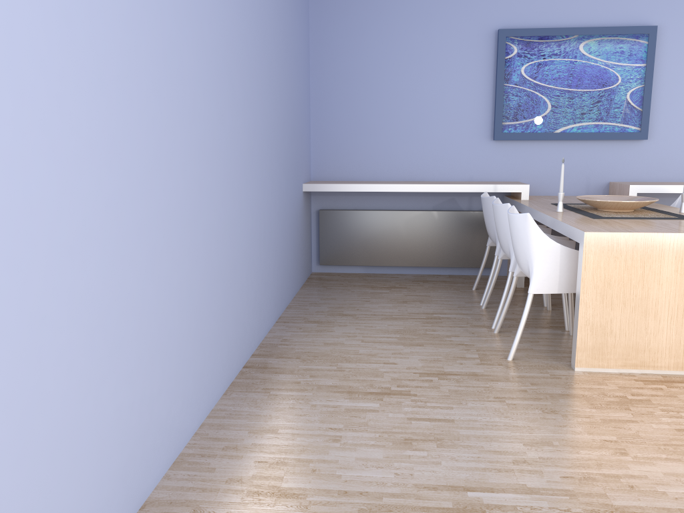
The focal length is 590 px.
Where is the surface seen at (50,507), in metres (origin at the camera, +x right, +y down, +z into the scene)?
(-0.68, 0.59, 1.39)

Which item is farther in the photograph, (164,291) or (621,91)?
(621,91)

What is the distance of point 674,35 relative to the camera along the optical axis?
483 centimetres

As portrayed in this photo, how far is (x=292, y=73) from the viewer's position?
4.37m

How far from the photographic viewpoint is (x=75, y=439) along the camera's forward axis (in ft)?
4.91

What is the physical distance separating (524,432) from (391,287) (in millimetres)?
2557

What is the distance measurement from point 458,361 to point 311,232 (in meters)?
2.54

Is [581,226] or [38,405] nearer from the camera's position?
[38,405]

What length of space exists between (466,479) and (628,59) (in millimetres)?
4139

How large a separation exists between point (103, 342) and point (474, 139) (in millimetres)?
4131

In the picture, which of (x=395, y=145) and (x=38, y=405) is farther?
(x=395, y=145)

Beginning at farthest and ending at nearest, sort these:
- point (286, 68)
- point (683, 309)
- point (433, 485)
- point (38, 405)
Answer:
1. point (286, 68)
2. point (683, 309)
3. point (433, 485)
4. point (38, 405)

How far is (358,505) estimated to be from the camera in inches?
74.3

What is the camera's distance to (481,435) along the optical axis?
2354 mm

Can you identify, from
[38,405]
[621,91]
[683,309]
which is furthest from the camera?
[621,91]

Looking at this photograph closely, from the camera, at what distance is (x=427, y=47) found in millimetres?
5038

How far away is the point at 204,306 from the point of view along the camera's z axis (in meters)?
2.47

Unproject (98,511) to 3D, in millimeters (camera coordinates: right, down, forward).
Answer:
(-665, 697, 1617)

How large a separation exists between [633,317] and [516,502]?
1.46 meters

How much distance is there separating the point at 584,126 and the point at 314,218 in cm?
243

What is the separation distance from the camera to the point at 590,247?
2.91 metres

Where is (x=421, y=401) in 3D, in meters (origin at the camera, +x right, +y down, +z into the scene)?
(0.36, 0.65, 2.67)

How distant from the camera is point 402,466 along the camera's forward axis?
6.96ft
